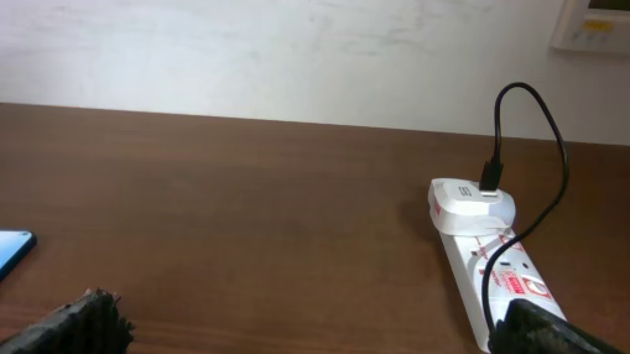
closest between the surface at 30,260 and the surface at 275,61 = surface at 30,260
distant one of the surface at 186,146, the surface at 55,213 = surface at 186,146
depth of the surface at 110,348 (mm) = 89
